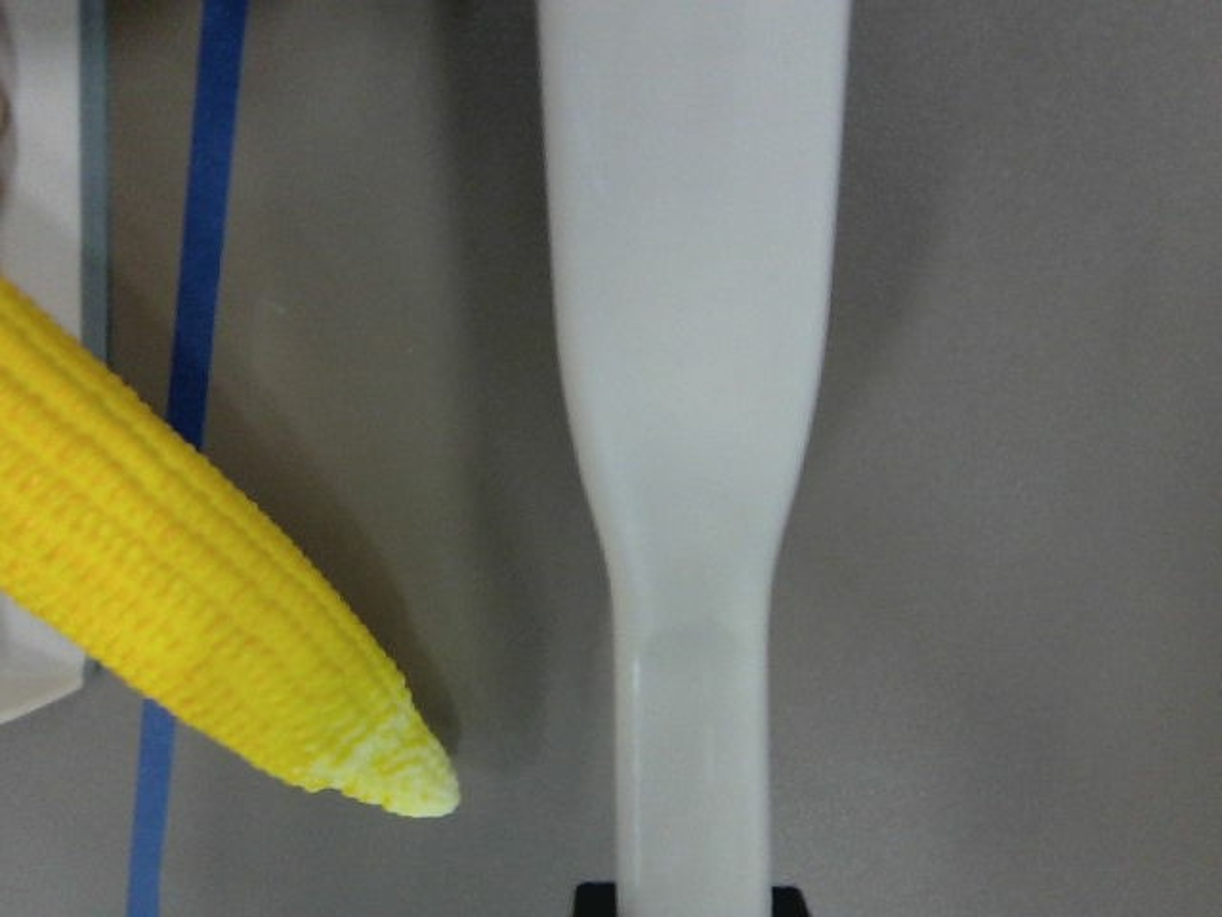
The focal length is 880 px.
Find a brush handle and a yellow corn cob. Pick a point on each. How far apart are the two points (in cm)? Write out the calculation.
Brush handle: at (694, 109), depth: about 12.4 cm
Yellow corn cob: at (134, 549), depth: about 17.9 cm
Gap in the image plane: about 12.8 cm
Depth gap = 17.9 - 12.4 = 5.5 cm
Distance = sqrt(gap in the image plane^2 + depth gap^2) = sqrt(12.8^2 + 5.5^2) = 13.9 cm
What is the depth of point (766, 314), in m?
0.129
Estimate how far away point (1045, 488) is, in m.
0.198
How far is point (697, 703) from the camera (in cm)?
13.7
